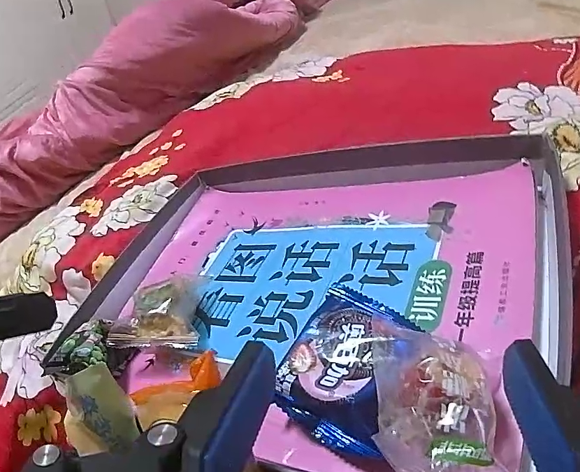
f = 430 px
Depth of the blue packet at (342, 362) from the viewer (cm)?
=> 17.1
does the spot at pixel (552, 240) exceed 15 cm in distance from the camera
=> yes
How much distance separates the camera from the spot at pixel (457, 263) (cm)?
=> 21.8
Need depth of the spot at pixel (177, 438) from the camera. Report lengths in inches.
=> 3.1
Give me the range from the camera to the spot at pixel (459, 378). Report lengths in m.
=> 0.125
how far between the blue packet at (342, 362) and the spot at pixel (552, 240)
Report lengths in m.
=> 0.124
